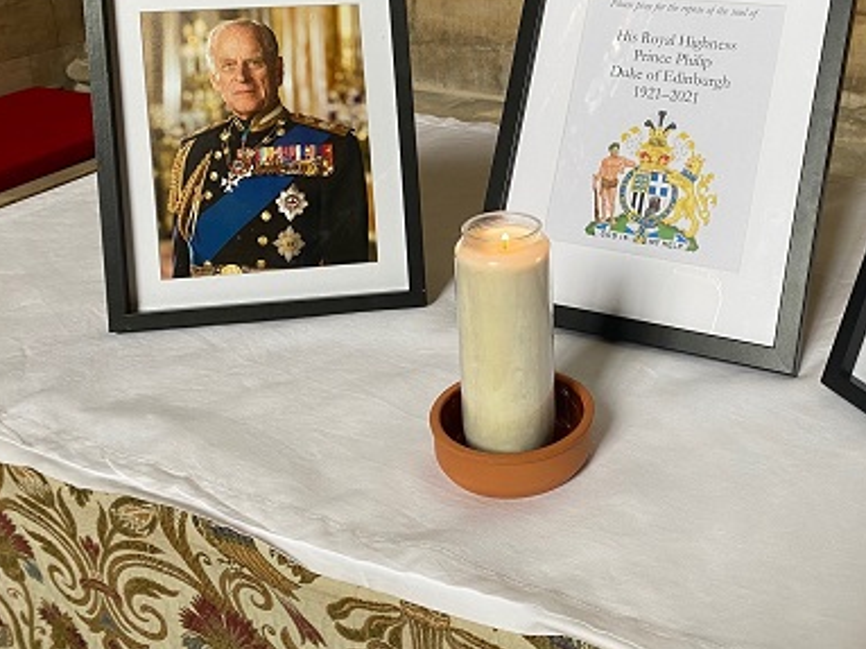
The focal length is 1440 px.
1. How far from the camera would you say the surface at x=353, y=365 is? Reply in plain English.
It's 136.6 centimetres away.
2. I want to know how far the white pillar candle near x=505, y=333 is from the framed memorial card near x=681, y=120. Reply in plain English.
approx 32.9 centimetres
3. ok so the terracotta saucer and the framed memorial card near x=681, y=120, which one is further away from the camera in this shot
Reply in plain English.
My answer is the framed memorial card.
